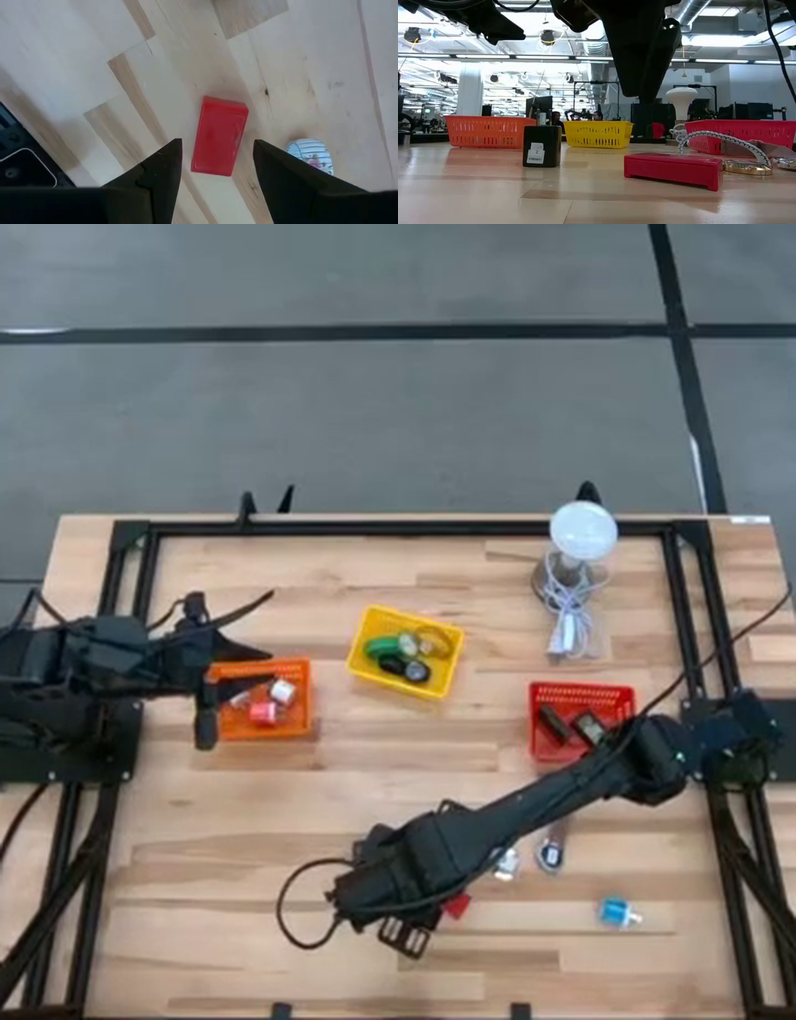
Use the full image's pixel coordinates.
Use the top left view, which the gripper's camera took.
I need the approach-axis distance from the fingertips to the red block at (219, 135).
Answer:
Approximately 43 millimetres.
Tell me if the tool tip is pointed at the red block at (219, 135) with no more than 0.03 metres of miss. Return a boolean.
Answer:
True
